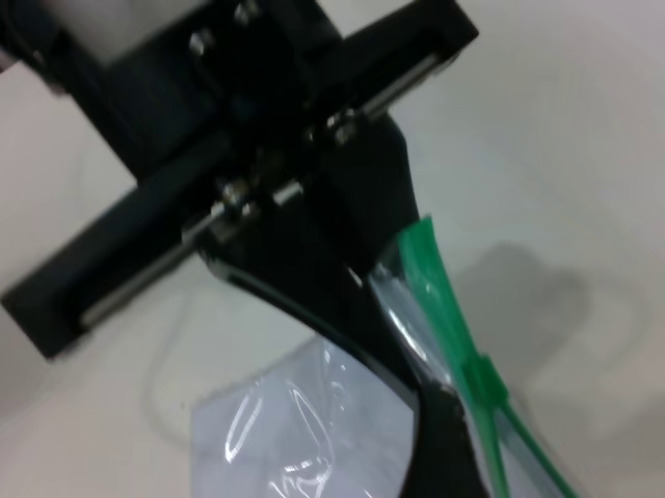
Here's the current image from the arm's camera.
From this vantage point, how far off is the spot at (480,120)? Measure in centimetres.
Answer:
36.2 cm
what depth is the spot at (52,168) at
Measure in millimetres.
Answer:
484 mm
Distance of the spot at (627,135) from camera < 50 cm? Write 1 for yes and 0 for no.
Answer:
1
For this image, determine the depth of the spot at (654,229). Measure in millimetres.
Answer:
293 mm
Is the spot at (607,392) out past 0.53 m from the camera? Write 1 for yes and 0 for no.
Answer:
0
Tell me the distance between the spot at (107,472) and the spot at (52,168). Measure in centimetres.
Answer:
25.4 cm
